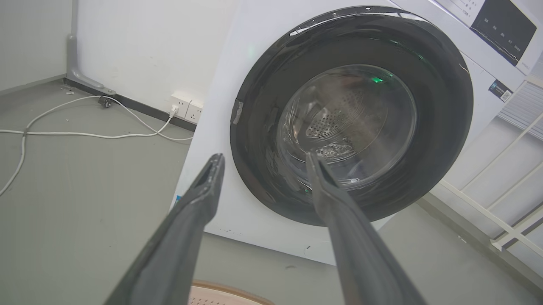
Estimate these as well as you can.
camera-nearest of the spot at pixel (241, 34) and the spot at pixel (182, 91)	The spot at pixel (241, 34)
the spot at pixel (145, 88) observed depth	106 centimetres
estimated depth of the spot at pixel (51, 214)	54 centimetres
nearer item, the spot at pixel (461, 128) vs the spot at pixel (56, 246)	The spot at pixel (461, 128)
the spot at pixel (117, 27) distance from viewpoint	90 centimetres
